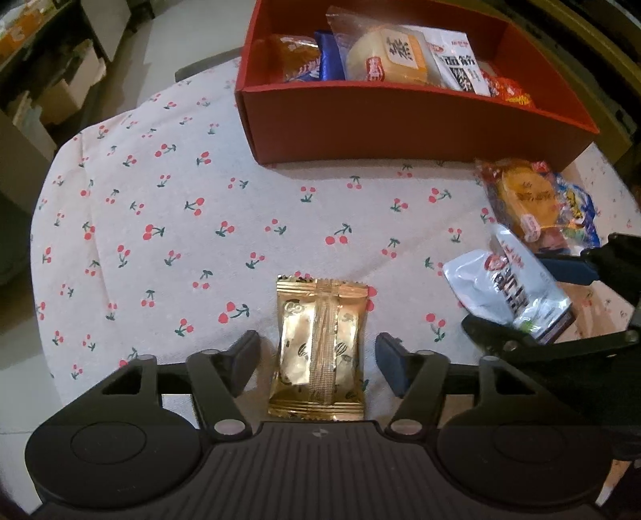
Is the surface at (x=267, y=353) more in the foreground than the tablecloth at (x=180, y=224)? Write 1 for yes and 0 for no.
1
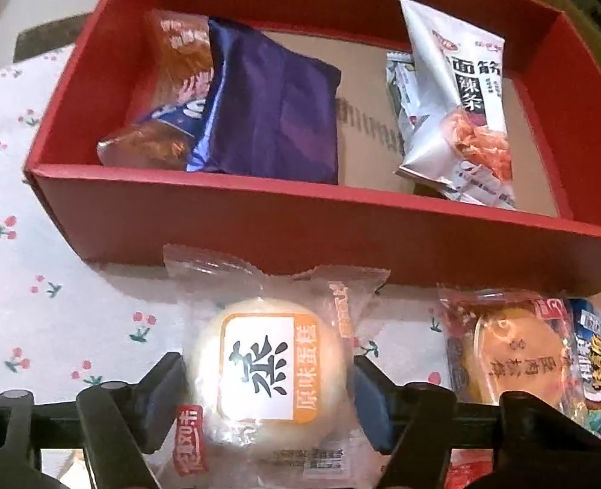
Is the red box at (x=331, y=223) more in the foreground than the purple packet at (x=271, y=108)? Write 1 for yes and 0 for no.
1
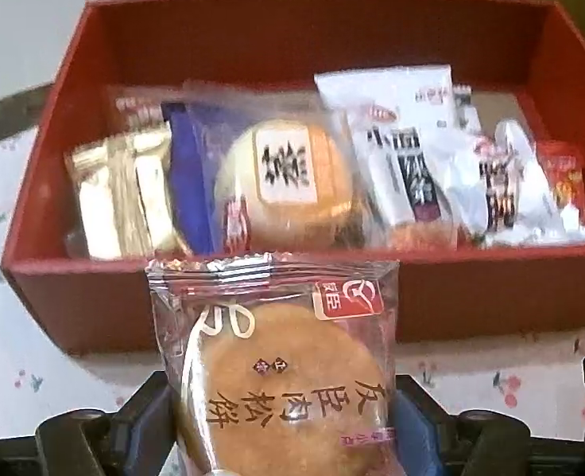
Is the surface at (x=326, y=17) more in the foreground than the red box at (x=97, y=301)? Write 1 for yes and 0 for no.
0
